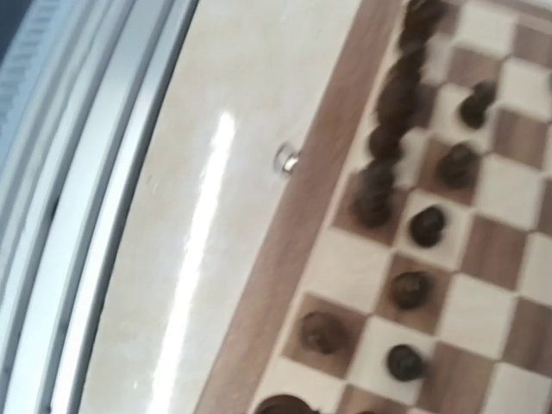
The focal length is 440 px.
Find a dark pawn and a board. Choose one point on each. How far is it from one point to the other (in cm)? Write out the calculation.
Dark pawn: pixel (474, 107), depth ≈ 19.0 cm
Board: pixel (481, 331), depth ≈ 17.6 cm
Difference in the image plane ≈ 10.0 cm
Depth difference = 19.0 - 17.6 = 1.4 cm
Total distance = √(difference in the image plane² + depth difference²) = √(10.0² + 1.4²) = 10.1 cm
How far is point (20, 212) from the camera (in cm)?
24.0
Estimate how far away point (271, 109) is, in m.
0.245
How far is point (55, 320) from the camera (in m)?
0.221
